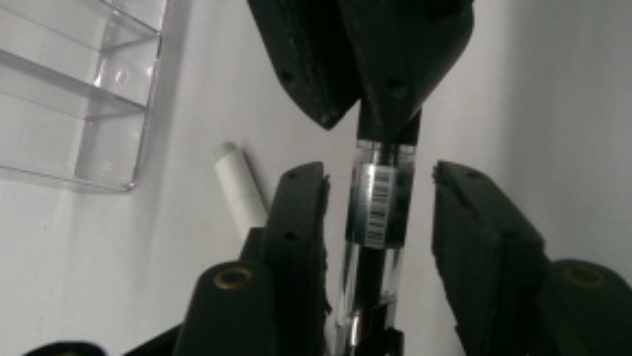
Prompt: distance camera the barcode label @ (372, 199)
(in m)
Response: I'd say 0.087 metres.

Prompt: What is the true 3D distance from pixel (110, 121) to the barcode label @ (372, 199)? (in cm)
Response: My estimate is 19.0 centimetres.

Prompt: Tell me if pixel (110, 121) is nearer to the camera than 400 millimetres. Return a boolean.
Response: true

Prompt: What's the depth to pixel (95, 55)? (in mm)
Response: That's 225 millimetres.

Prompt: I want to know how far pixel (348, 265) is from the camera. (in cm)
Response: Depth: 9.1 centimetres.

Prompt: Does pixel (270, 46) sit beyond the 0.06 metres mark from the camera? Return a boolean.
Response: true

